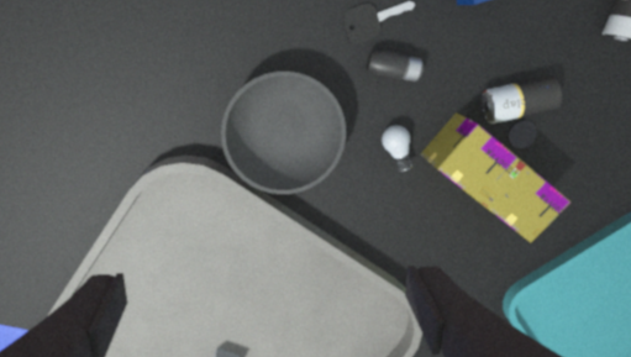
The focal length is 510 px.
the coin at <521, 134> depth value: 42.5 cm
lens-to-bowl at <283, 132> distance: 40.1 cm
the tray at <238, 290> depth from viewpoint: 44.2 cm
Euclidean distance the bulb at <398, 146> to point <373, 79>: 5.5 cm
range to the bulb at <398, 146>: 39.7 cm
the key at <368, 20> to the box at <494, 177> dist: 14.9 cm
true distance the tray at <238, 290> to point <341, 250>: 9.9 cm
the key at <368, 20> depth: 38.3 cm
